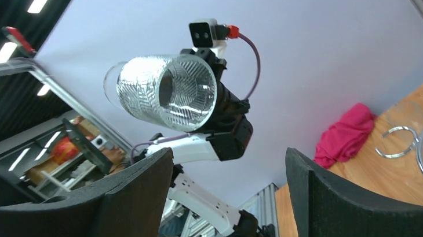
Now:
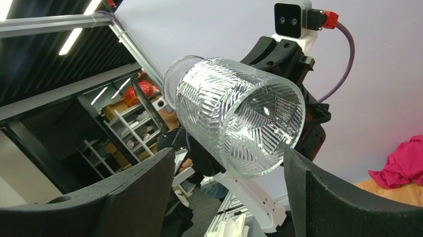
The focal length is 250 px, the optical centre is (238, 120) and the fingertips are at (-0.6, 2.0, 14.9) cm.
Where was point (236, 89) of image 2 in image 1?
[163, 66]
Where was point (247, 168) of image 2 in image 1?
[184, 126]
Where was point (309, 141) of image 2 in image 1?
[239, 132]
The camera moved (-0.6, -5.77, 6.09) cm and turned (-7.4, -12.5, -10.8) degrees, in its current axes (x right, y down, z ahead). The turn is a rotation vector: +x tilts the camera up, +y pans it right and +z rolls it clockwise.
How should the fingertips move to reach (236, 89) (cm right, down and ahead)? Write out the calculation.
In image 1: (163, 66)
Lens distortion: small
With the camera's turn undone = (163, 66) rotated by (7.4, 12.5, 10.8) degrees = (232, 26)
Parallax in y = 26 − 89 = -63 px
Pixels from centre = 26 − 120 = -94 px
Depth = (focal length × move down − pixels from centre × move ahead) ÷ parallax = (250 × (-5.77) − (-94) × 6.09) ÷ (-63) = (-1442.5 − (-572.46)) ÷ (-63) = -870.04 ÷ (-63) = 13.8 cm
Right of the camera = (x − centre x) × depth ÷ focal length = (236 − 238) × 13.8 ÷ 250 = -0.1 cm
Down from the camera = (y − centre y) × depth ÷ focal length = (89 − 120) × 13.8 ÷ 250 = -1.7 cm
Offset = (right, down, depth) − fingertips = (-0.1, -1.7, 13.8) − (-0.6, 2.0, 14.9) = (0.5, -3.7, -1.1) cm
Is that point where the fingertips would close? no
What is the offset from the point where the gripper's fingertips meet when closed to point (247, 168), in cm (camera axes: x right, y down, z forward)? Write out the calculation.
In image 1: (184, 126)
Lens distortion: small
With the camera's turn undone = (184, 126) rotated by (7.4, 12.5, 10.8) degrees = (242, 89)
Parallax in y = 89 − 168 = -79 px
Pixels from centre = 89 − 120 = -31 px
Depth = (focal length × move down − pixels from centre × move ahead) ÷ parallax = (250 × (-5.77) − (-31) × 6.09) ÷ (-79) = (-1442.5 − (-188.79)) ÷ (-79) = -1253.71 ÷ (-79) = 15.9 cm
Right of the camera = (x − centre x) × depth ÷ focal length = (247 − 238) × 15.9 ÷ 250 = 0.6 cm
Down from the camera = (y − centre y) × depth ÷ focal length = (168 − 120) × 15.9 ÷ 250 = 3.1 cm
Offset = (right, down, depth) − fingertips = (0.6, 3.1, 15.9) − (-0.6, 2.0, 14.9) = (1.2, 1.1, 1.0) cm
Is that point where the fingertips would close? maybe
